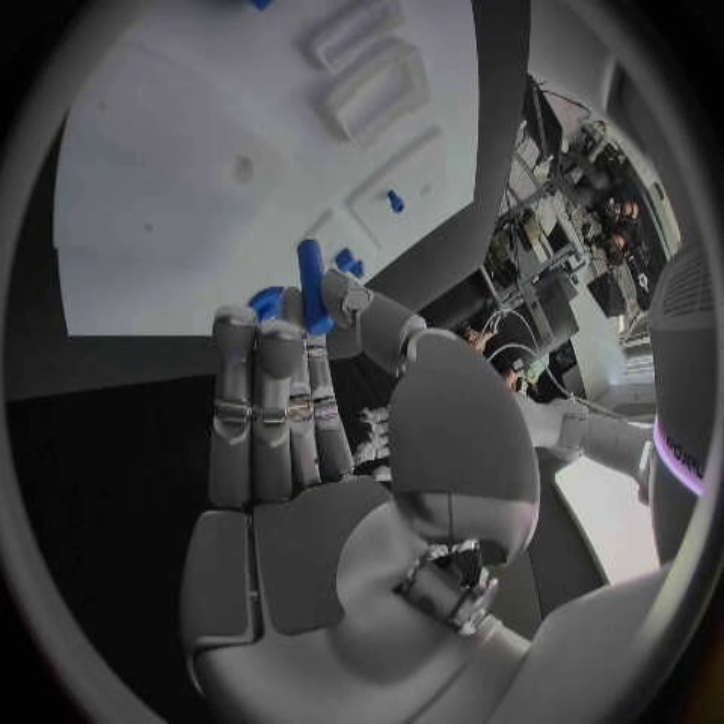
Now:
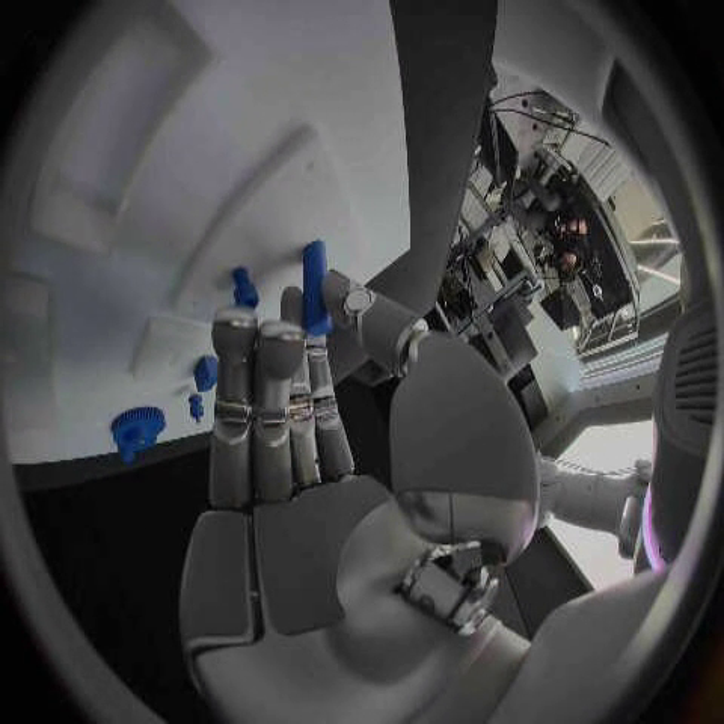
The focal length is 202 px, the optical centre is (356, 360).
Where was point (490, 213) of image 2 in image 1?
[539, 185]
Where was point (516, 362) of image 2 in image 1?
[558, 336]
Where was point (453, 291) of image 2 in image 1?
[499, 259]
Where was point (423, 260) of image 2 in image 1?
[479, 214]
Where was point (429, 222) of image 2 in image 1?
[485, 185]
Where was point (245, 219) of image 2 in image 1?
[402, 166]
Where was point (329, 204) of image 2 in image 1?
[437, 167]
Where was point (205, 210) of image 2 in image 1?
[387, 156]
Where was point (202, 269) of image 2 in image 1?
[373, 187]
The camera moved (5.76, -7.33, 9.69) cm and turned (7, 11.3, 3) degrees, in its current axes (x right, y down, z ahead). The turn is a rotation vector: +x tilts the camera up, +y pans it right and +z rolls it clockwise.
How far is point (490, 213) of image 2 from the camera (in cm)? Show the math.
Match in image 1: (539, 185)
Lens distortion: too large to triangulate
Depth by eye ≈ 91.0 cm
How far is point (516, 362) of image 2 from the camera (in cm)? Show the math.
Match in image 1: (558, 336)
Lens distortion: too large to triangulate
Depth by eye ≈ 102.1 cm
